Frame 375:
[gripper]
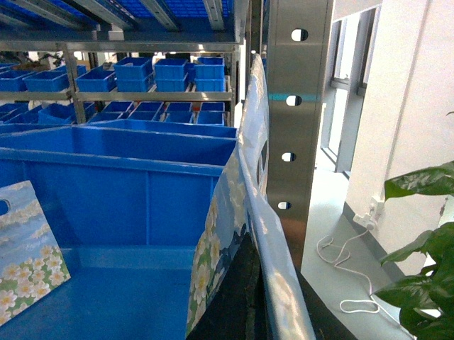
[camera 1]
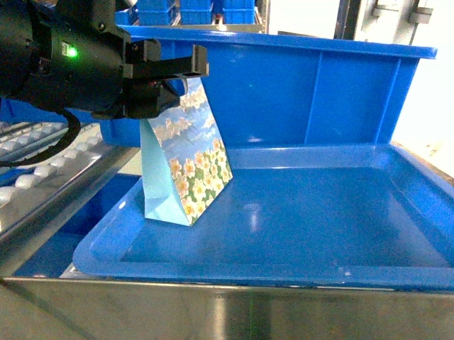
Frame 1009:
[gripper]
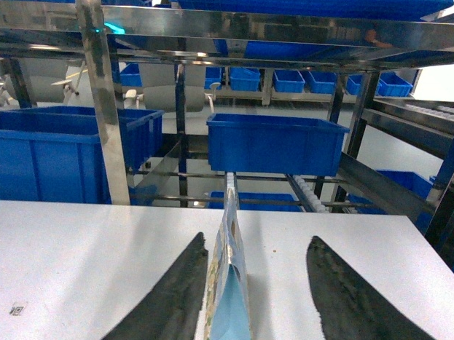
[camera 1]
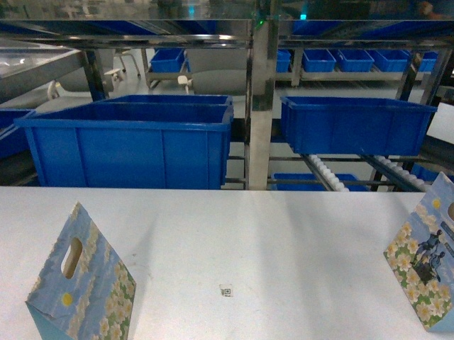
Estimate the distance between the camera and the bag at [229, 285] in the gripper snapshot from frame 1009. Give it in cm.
27.2

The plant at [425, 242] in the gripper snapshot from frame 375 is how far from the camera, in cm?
89.3

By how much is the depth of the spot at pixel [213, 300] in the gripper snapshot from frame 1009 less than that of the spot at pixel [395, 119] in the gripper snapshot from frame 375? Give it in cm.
115.6

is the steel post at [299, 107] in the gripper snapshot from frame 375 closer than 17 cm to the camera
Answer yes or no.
No

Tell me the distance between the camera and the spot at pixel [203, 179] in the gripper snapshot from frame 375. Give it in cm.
43.5

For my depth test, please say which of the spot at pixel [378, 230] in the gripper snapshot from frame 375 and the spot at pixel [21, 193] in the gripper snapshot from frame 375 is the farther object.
spot at pixel [378, 230] in the gripper snapshot from frame 375

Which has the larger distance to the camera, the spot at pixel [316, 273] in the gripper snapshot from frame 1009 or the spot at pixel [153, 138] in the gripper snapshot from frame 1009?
spot at pixel [153, 138] in the gripper snapshot from frame 1009

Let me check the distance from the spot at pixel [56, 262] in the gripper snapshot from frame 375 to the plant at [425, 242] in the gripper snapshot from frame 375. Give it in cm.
99.3

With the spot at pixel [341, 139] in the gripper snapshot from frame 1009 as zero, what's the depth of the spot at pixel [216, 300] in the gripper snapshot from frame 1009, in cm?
-65.0

